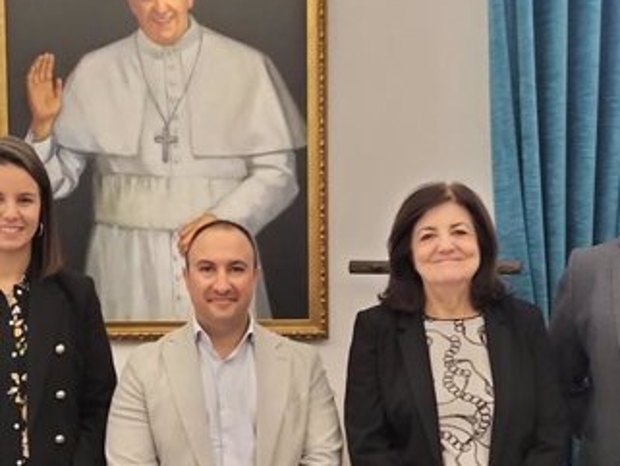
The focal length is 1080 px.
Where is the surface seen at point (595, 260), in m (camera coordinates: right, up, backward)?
(0.58, -0.06, -2.23)

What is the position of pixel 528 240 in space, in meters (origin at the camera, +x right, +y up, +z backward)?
(0.57, -0.02, -2.84)

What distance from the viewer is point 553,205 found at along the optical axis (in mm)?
2847

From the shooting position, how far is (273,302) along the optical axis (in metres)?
2.92

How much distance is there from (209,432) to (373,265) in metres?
0.79

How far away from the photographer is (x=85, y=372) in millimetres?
2076

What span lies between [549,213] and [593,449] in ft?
2.75

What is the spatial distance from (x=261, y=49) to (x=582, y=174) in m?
0.90

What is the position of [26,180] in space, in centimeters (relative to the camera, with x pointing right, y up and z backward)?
(-53, 10, -199)

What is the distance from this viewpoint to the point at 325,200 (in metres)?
2.93

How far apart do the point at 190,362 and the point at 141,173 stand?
961 millimetres

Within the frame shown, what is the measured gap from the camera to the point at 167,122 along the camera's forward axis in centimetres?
289

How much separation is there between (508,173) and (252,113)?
694 mm

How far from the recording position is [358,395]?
2057 millimetres

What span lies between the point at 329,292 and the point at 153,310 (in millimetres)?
484

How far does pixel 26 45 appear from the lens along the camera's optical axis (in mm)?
2871

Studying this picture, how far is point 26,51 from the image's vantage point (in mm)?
2870

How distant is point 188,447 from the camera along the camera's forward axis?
6.55 feet

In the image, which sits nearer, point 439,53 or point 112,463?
point 112,463

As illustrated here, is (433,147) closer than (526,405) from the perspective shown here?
No
